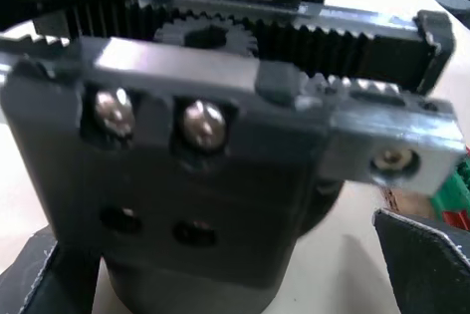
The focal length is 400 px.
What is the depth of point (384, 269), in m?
0.102
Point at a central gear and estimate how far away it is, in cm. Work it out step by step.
Location: (198, 33)
Endpoints: (163, 26), (257, 41)
Apparent span = √((257 - 163)² + (41 - 26)²) = 95 px
Real span ≈ 1.4 cm
Depth = focal length · real span / apparent span = 400 · 1.4 / 95 = 5.9 cm
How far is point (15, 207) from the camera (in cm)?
10.5
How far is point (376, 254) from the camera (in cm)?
10.5
